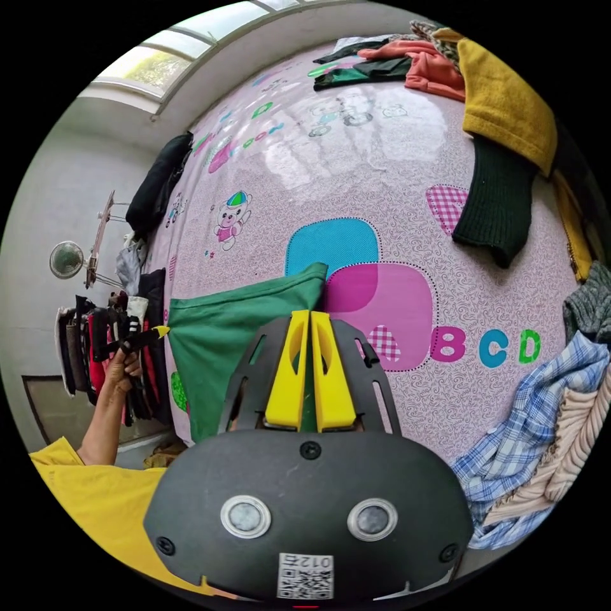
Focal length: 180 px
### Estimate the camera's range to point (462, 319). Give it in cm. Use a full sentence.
From where the picture was taken, point (462, 319) is about 17.2 cm away.

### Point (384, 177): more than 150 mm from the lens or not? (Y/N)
Y

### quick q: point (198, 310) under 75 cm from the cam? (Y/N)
Y

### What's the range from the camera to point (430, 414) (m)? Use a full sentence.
The estimated depth of point (430, 414) from the camera is 0.181 m.

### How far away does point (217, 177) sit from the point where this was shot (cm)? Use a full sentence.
The distance from the camera to point (217, 177) is 45.0 cm.

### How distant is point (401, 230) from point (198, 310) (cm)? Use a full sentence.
The segment joining point (198, 310) and point (401, 230) has a length of 44.7 cm.

